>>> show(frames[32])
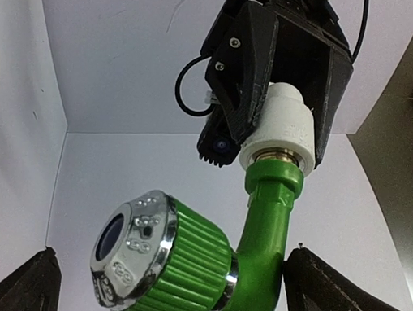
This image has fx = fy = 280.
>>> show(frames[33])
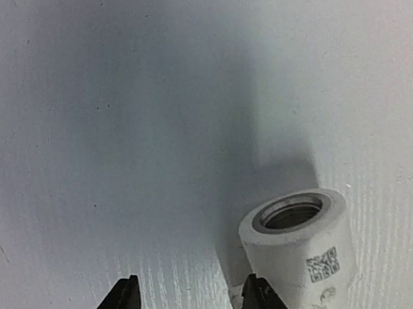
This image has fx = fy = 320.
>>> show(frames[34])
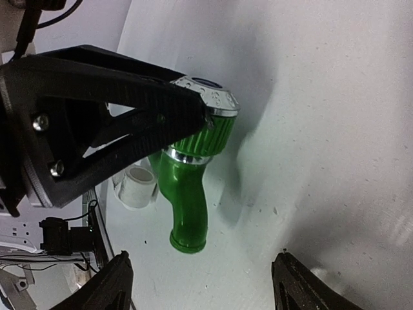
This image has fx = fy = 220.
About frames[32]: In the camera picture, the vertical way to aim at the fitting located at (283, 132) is up.
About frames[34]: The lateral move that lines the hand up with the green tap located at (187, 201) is 0.01 m left.
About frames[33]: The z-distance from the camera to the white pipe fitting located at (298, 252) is 0.09 m.
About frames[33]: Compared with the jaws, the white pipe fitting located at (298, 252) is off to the right.
